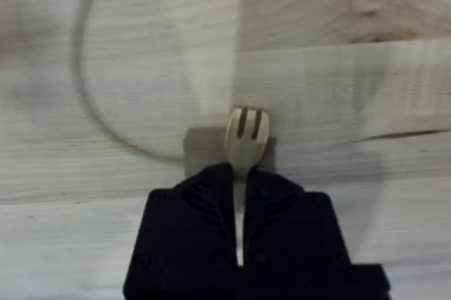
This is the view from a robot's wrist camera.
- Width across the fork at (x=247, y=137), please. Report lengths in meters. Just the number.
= 0.03
